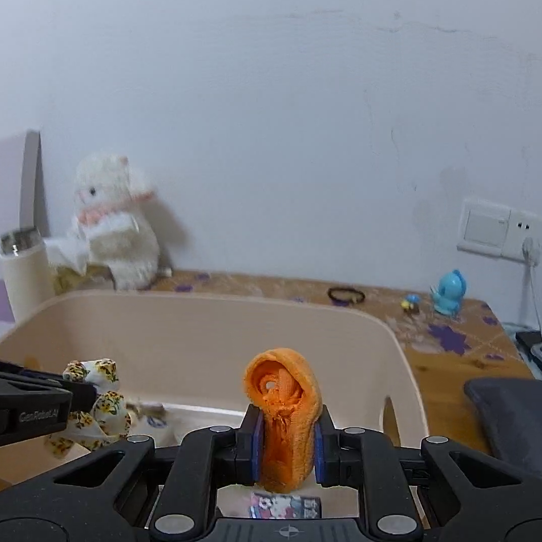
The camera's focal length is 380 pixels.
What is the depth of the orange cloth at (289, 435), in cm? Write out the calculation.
Physical span ≈ 5.1 cm
Edges: (276, 349), (297, 487)
Span in pixels = √((297 − 276)² + (487 − 349)²) = 140 px
Distance = focal length × physical span ÷ span in pixels = 380 × 5.1 ÷ 140 = 13.8 cm
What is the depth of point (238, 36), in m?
0.46
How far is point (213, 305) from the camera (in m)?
0.31
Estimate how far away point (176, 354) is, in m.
0.33
